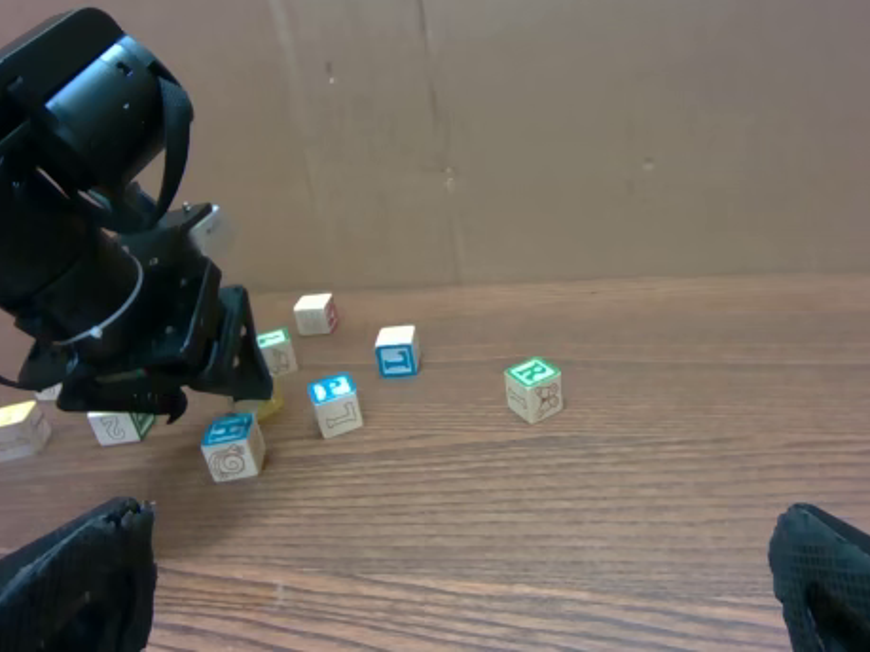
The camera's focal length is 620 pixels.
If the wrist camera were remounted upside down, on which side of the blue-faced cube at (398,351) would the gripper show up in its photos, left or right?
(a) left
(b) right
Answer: (a) left
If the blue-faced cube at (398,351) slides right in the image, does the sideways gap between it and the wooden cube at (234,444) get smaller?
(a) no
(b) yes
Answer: (a) no
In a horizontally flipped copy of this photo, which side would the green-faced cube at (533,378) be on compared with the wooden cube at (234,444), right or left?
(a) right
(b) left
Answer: (b) left
